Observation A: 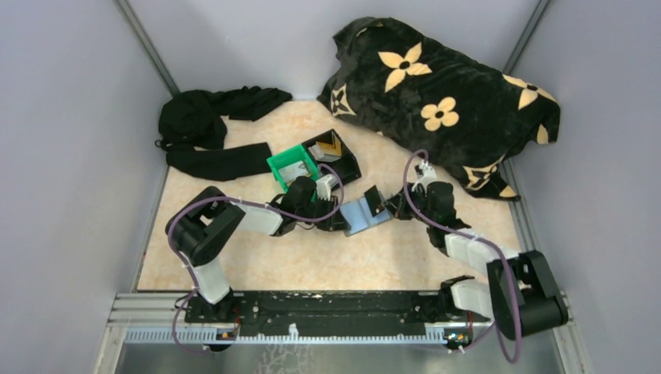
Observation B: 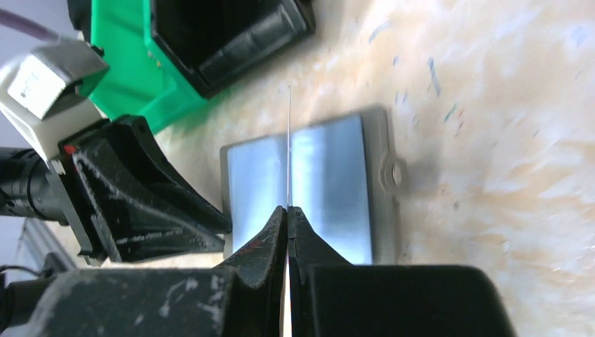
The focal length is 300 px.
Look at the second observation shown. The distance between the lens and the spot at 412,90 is 19.3 centimetres.
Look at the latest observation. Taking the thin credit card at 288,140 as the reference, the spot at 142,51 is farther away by 12.2 centimetres.
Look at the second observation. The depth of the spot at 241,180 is 27.3 centimetres.
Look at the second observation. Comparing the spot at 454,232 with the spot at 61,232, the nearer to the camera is the spot at 454,232.
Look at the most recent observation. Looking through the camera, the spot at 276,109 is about 26.2 centimetres away.
